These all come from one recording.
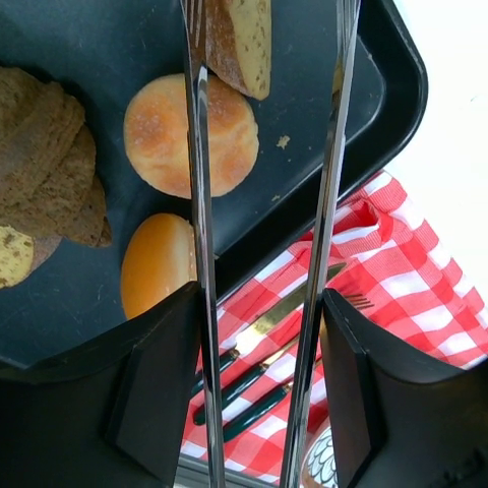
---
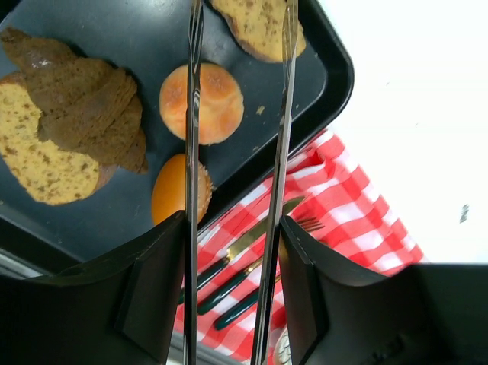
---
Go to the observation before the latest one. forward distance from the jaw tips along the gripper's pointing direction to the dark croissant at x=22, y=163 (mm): 40
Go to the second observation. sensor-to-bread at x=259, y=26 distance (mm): 205
